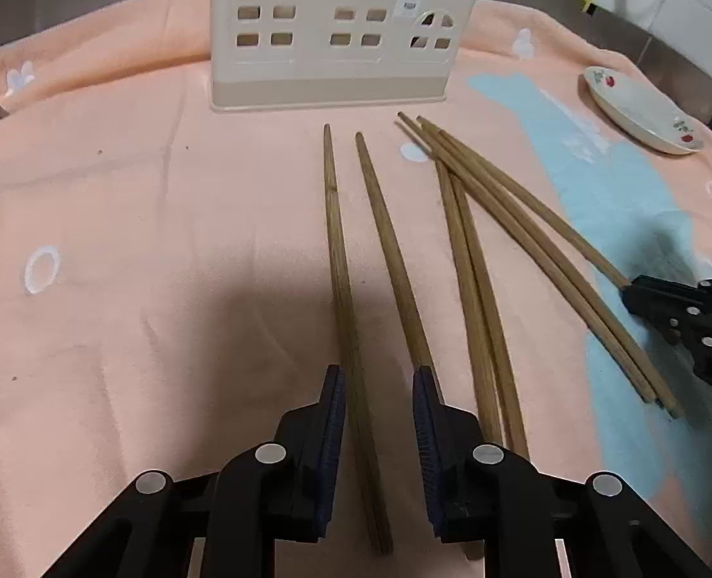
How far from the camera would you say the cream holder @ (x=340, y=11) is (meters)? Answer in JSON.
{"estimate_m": 0.208}

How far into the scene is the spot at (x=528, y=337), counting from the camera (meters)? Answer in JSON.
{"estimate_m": 0.173}

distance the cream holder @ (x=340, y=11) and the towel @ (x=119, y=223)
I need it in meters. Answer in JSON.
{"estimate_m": 0.184}

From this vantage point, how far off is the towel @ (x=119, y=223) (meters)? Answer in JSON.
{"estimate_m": 0.175}

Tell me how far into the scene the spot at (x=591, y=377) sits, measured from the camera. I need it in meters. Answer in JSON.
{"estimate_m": 0.165}

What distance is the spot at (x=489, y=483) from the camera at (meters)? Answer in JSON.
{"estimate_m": 0.069}

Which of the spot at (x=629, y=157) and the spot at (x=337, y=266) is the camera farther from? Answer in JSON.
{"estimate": "spot at (x=629, y=157)"}

